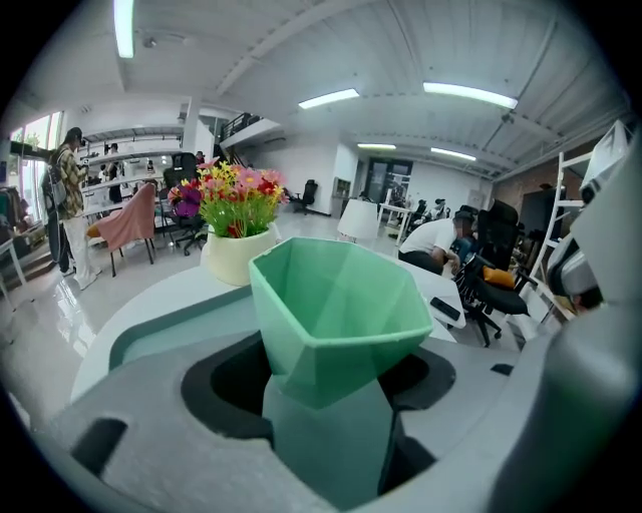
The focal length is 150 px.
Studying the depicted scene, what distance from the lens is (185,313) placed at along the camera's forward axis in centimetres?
14.3

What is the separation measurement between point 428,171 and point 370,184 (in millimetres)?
2131

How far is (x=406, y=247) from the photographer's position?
1.435m

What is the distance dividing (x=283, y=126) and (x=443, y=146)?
455.1cm

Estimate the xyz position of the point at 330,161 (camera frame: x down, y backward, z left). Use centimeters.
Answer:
(-278.0, -403.2, -26.3)

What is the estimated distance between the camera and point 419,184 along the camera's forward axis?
4.442 m

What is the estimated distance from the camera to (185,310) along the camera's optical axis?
0.473 ft

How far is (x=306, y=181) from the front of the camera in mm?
4531

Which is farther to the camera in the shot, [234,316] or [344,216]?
[344,216]

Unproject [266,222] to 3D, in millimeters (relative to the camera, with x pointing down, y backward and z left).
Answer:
(-58, -251, 96)

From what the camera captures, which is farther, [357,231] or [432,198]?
[432,198]

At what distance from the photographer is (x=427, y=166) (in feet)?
13.548

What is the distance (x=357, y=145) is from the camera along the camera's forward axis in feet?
13.515

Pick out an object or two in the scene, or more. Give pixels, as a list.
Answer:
- green faceted cup [336,312]

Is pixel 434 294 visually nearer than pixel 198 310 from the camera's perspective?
No

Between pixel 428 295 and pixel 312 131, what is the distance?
522.9 centimetres

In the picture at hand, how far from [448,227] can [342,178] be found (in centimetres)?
393.8

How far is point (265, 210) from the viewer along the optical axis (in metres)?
0.219
